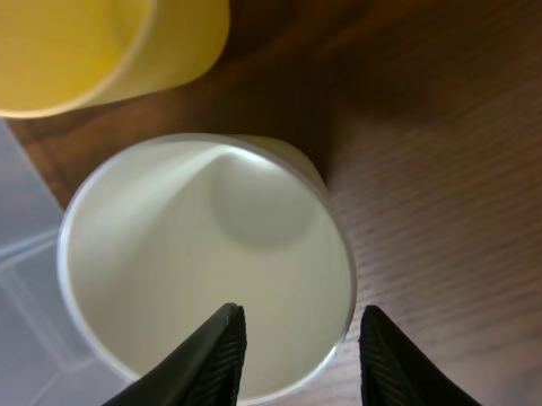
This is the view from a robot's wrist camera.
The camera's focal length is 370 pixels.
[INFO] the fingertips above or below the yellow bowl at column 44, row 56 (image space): below
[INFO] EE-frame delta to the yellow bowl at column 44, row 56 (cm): left 8.1, then up 6.5, then forward 5.2
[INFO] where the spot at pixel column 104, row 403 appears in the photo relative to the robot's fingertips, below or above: below
